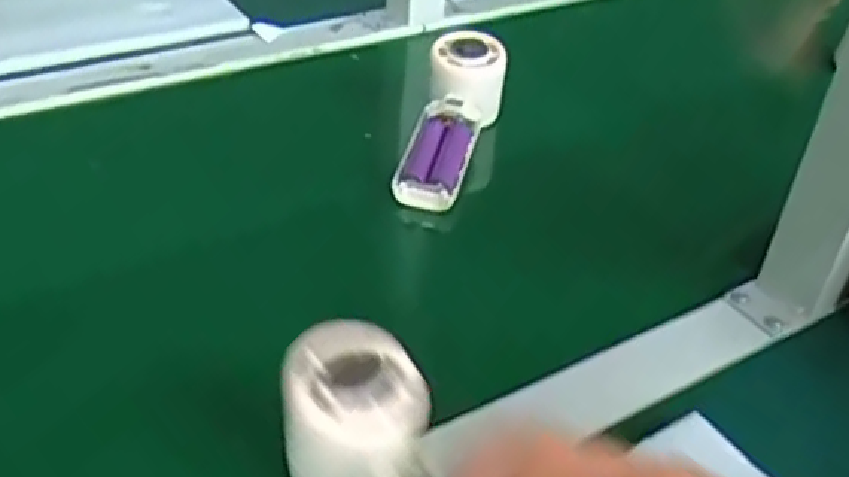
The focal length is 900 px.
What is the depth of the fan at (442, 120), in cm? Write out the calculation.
Endpoints: (480, 31), (426, 210)
Real size ≈ 13.2 cm
Size in pixels = √((480 − 426)² + (210 − 31)²) = 187 px
Depth = focal length × real size / size in pixels = 900 × 13.2 / 187 = 63.5 cm
